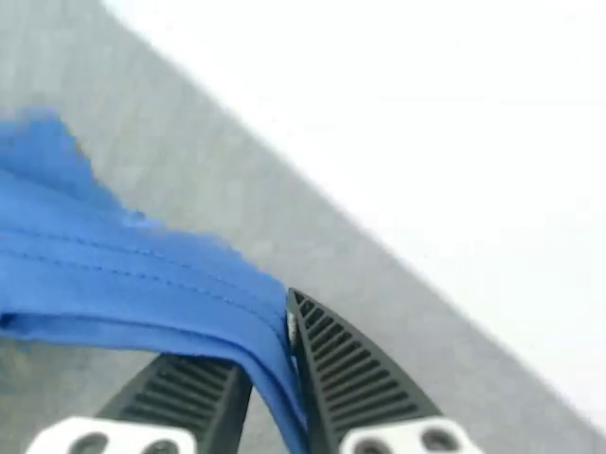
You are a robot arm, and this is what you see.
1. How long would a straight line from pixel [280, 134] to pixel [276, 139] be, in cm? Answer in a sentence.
Pixel [276, 139] lies at a distance from pixel [280, 134] of about 0.8 centimeters.
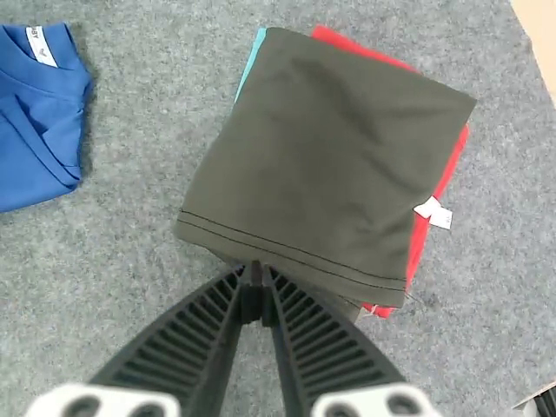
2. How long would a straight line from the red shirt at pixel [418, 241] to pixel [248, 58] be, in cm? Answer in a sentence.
Pixel [248, 58] lies at a distance from the red shirt at pixel [418, 241] of about 20.4 centimeters.
